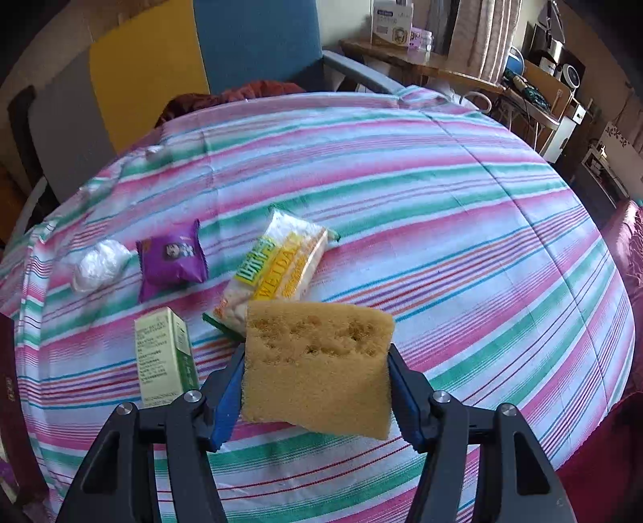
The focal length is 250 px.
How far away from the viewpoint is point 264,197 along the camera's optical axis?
0.705 feet

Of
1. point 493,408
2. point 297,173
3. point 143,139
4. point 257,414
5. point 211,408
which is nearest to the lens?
point 211,408

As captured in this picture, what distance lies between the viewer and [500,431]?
5.1cm

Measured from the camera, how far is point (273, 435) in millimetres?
126

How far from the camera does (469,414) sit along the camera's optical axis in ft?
0.22

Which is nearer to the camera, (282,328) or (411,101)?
(282,328)

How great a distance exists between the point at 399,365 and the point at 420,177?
0.693 ft

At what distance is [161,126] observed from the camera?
0.820ft

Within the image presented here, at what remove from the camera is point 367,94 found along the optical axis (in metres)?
0.33

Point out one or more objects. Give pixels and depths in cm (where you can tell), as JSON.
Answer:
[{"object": "yellow sponge", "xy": [318, 370], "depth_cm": 10.3}, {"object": "cloth", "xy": [442, 201], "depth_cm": 21.3}, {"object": "purple snack packet", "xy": [171, 260], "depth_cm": 15.6}, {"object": "crumpled white wad", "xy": [99, 266]}, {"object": "green-and-white box", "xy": [165, 354], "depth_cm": 11.9}]

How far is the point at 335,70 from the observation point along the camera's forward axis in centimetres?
57.8

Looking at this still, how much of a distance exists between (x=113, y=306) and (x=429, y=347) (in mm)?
258

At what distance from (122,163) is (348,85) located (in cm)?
105.1

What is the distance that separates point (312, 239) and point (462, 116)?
423 mm

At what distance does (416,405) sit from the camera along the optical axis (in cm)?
7.2

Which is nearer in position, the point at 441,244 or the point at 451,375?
the point at 451,375

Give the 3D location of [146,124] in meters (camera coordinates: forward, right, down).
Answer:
(0.531, -0.543, -0.499)

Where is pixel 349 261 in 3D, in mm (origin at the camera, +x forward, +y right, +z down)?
(182, 25, -14)
